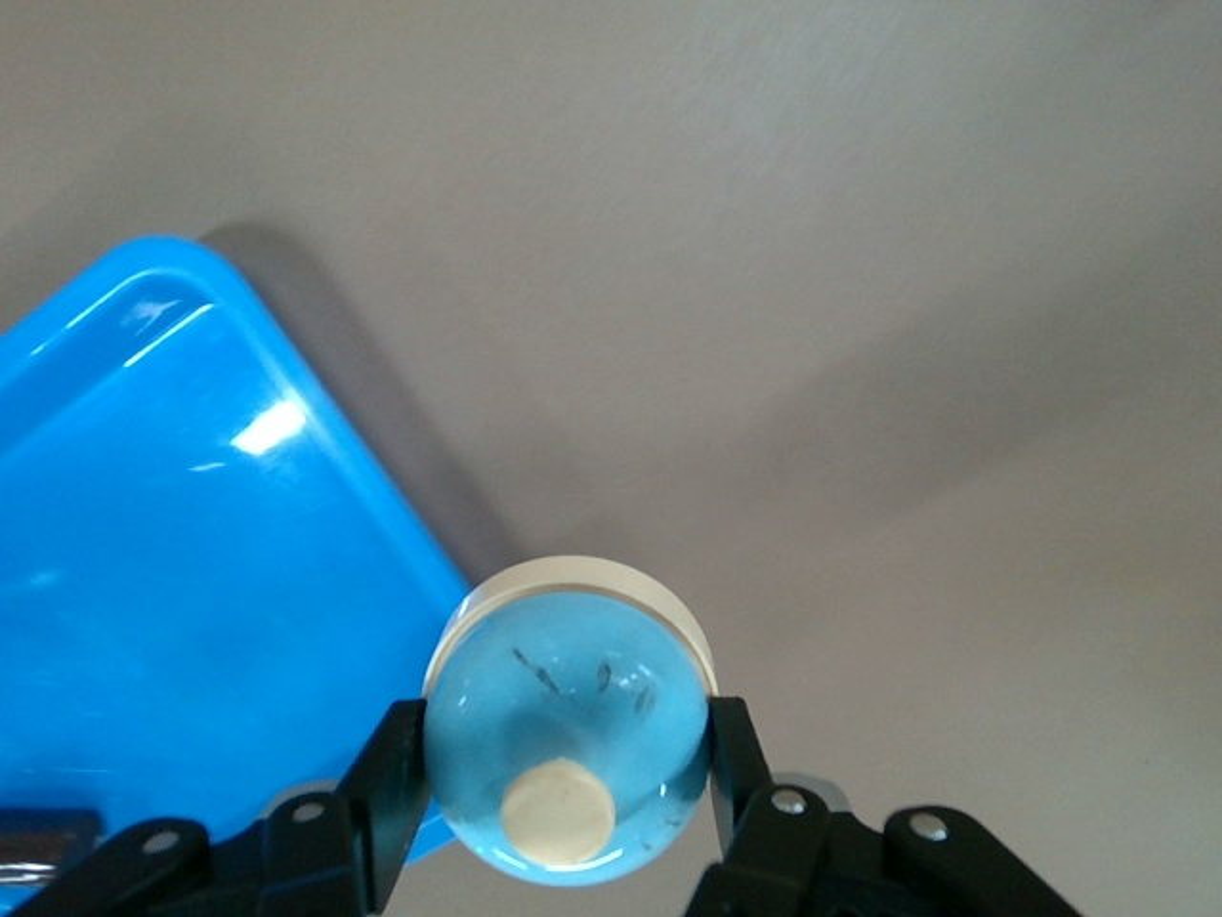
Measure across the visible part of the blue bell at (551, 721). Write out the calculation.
True size ≈ 5.5 cm
Edges: (424, 721), (707, 721)
Size in pixels = 707 - 424 = 283 px
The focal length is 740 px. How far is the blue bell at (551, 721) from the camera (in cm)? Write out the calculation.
Depth = focal length × true size / size in pixels = 740 × 5.5 / 283 = 14.4 cm
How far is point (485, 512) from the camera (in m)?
0.311
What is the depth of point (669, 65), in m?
0.267
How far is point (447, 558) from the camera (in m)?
0.316
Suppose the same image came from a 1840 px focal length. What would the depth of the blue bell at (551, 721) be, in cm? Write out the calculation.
Depth = focal length × true size / size in pixels = 1840 × 5.5 / 283 = 35.8 cm
